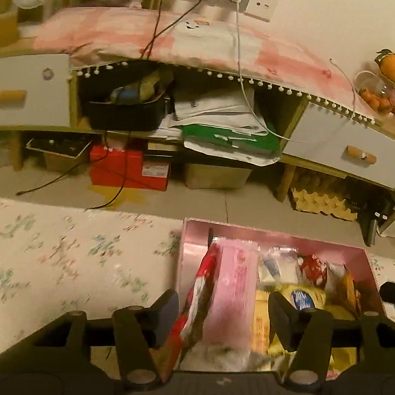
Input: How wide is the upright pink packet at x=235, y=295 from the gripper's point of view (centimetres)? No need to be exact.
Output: 4
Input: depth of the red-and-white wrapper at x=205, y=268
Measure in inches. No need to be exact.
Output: 10
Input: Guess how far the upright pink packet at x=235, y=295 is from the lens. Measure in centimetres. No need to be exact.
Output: 22
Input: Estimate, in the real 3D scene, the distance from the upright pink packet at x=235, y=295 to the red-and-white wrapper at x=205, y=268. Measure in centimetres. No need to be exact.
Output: 4
